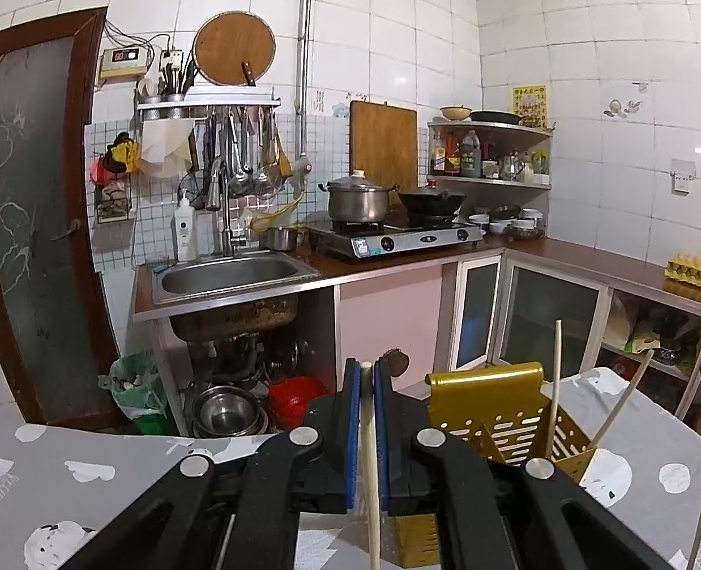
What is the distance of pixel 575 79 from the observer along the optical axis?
4.731 ft

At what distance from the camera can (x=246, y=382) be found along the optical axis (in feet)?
4.328

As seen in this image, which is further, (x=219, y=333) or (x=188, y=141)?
(x=188, y=141)

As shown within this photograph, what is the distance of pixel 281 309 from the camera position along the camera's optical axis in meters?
1.103

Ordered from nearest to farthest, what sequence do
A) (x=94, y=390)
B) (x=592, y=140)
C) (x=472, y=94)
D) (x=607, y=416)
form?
(x=607, y=416) < (x=94, y=390) < (x=592, y=140) < (x=472, y=94)

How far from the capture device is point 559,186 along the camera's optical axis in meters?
1.732

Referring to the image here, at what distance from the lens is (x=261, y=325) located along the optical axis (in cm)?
107.7

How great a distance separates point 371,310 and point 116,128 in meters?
1.241

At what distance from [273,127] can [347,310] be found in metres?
0.827

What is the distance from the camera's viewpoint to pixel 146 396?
1.009 meters

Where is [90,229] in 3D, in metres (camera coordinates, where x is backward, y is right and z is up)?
(-1.099, -1.037, 0.218)

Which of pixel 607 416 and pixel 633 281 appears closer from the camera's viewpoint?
pixel 607 416

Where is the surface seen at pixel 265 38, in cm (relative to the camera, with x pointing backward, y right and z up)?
(-123.0, -38.5, 107.8)

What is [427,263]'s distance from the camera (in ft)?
4.184

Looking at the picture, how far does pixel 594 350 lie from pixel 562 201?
96.1cm

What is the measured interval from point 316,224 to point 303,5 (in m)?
1.089

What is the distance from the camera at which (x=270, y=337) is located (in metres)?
1.471
